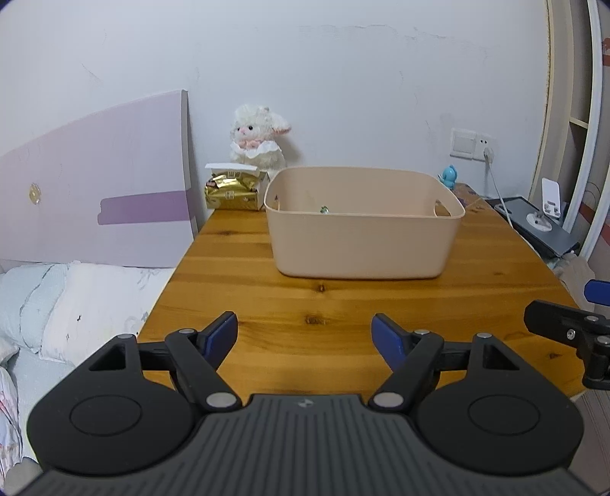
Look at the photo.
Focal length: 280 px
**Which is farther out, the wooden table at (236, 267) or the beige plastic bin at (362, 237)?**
wooden table

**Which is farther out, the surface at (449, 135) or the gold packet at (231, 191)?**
surface at (449, 135)

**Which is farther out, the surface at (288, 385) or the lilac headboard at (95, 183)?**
lilac headboard at (95, 183)

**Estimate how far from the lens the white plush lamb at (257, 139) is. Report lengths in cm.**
67.1

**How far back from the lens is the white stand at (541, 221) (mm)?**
667

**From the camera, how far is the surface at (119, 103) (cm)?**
68.2

